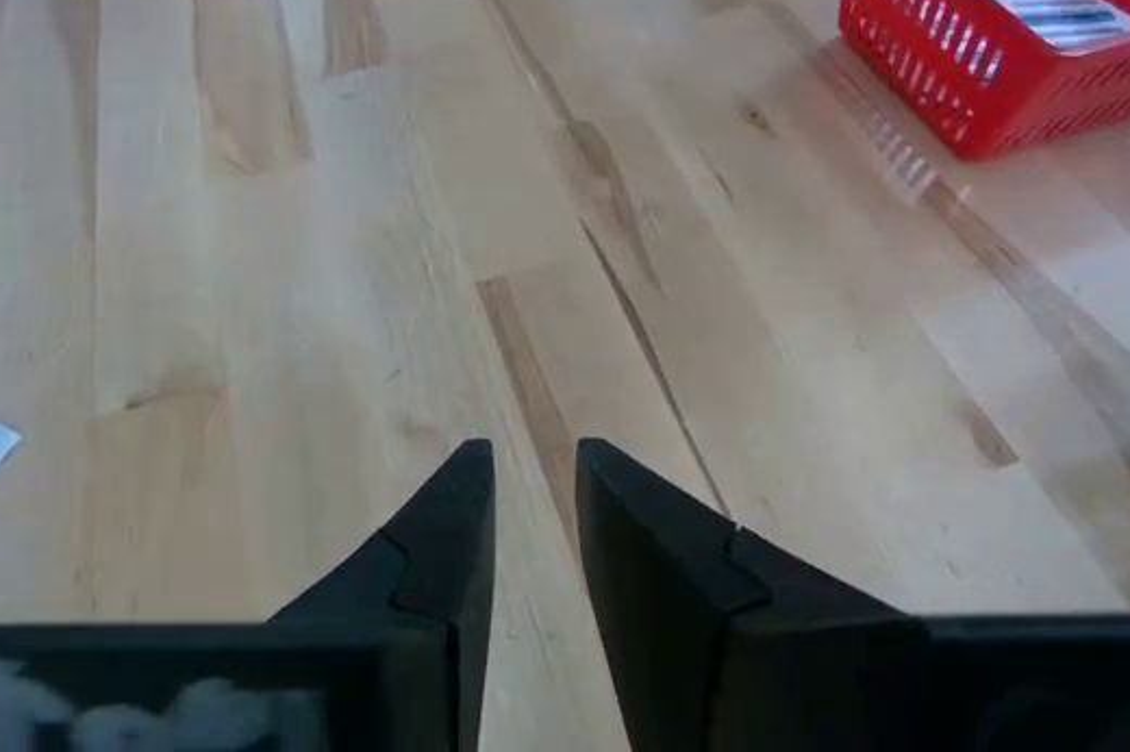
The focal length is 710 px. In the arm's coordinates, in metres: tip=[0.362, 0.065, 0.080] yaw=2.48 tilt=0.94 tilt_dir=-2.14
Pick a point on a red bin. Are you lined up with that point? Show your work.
Red bin: pixel (1005, 92)
Spot straight below the gripper: (564, 617)
Gap right in the picture: about 0.153 m
Gap up in the picture: about 0.156 m
Picture right, in the arm's axes = (cos(yaw), sin(yaw)) = (cos(2.48), sin(2.48)) = (-0.789, 0.614)
Picture up, in the arm's axes = (-sin(yaw), cos(yaw)) = (-0.614, -0.789)
Move = gap right * picture right + gap up * picture up = 0.153 * (-0.789, 0.614) + 0.156 * (-0.614, -0.789) = (-0.217, -0.029) m
Target = tip + move = (0.362, 0.065) + (-0.217, -0.029) = (0.145, 0.036) m
Length of the move = sqrt((-0.217)^2 + (-0.029)^2) = 0.219 m
Lined up (within 0.02 m)? 0.219 >= 0.02, so no
